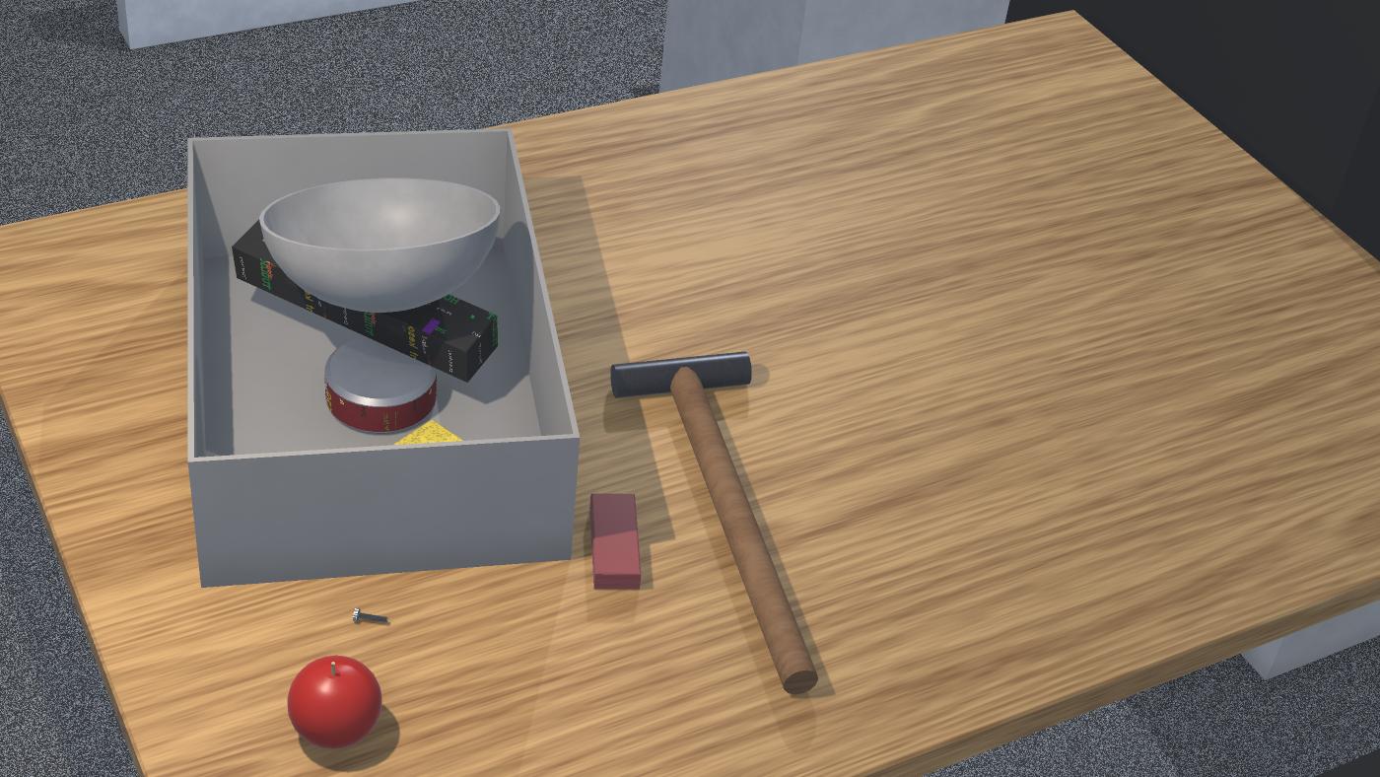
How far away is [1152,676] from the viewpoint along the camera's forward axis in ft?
4.53

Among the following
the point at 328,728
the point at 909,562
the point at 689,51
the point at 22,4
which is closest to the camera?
the point at 328,728

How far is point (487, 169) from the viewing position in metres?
1.61

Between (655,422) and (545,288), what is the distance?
15.2 centimetres

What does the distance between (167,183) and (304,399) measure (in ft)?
5.02

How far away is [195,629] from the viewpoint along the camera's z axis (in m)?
1.31

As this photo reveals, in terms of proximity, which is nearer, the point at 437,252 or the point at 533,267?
the point at 437,252

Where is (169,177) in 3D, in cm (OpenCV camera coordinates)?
(-78.9, -31.9, 292.2)

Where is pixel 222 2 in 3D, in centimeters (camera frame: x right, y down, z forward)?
(-77.6, -64.0, 320.0)

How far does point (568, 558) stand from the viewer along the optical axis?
139.5cm

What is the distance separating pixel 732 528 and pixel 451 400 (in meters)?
0.26

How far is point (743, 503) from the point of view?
142.2cm

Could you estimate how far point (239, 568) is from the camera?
1.34 metres

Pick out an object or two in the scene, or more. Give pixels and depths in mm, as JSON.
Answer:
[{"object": "can", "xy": [378, 387], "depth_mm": 1462}, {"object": "bolt", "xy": [367, 616], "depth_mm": 1330}]

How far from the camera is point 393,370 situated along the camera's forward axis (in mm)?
1478

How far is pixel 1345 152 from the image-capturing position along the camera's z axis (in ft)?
6.04

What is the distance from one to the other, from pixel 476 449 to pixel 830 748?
0.31 metres

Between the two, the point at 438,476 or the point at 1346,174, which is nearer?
the point at 438,476
